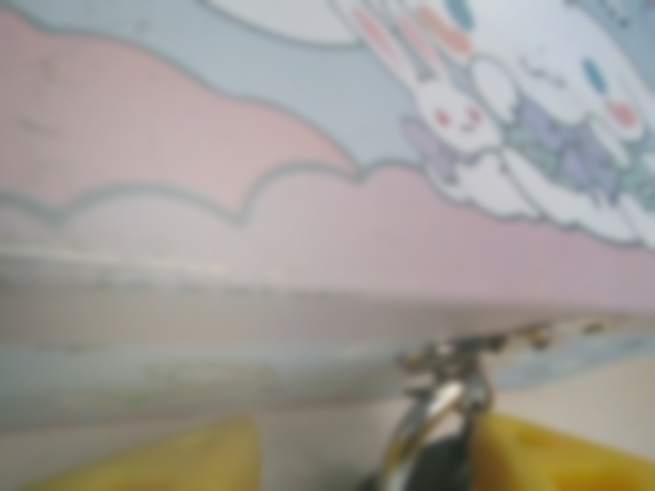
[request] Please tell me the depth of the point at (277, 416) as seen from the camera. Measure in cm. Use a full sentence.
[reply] Along the camera's viewing axis, the point at (277, 416) is 11.1 centimetres out.
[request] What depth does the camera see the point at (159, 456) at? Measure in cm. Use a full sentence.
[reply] The distance between the lens and the point at (159, 456) is 7.6 centimetres.
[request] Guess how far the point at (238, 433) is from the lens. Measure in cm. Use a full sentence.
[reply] The point at (238, 433) sits 8.4 centimetres from the camera.
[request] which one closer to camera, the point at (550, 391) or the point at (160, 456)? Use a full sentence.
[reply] Of the two, the point at (550, 391) and the point at (160, 456), the one nearest the camera is the point at (160, 456).
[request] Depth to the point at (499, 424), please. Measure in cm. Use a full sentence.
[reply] In this image, the depth of the point at (499, 424) is roughly 8.2 centimetres.
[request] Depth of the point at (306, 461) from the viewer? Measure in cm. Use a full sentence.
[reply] The distance from the camera to the point at (306, 461) is 11.0 centimetres.
